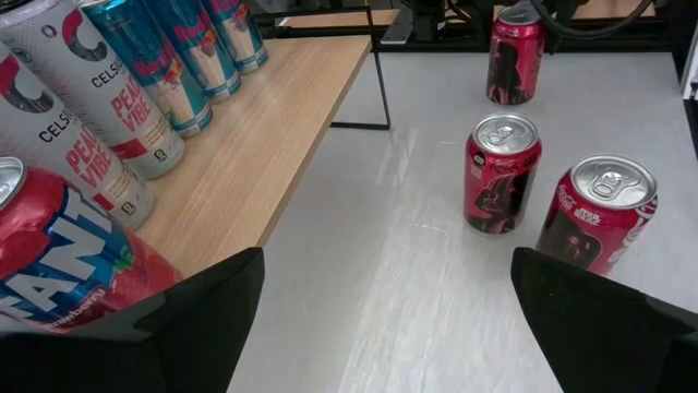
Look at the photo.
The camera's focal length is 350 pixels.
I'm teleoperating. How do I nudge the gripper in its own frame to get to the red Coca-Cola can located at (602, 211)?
Move 17.0 cm to the right, 3.8 cm down and 13.8 cm forward.
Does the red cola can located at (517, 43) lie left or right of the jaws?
Right, judging by the image.
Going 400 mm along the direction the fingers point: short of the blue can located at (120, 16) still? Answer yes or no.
no
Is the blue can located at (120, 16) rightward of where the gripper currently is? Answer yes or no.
no
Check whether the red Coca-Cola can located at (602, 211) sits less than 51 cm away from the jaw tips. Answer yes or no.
yes
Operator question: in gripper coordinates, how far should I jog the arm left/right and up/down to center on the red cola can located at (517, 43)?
The in-plane displacement from the gripper axis to the red cola can located at (517, 43) amounts to 19.2 cm to the right and 9.0 cm up.
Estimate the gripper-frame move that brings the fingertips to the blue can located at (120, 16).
Measured from the fingertips in gripper coordinates, the blue can located at (120, 16) lies 19.3 cm to the left, 9.7 cm up and 20.9 cm forward.
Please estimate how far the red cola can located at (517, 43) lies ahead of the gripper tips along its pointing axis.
About 37.5 cm, forward only.
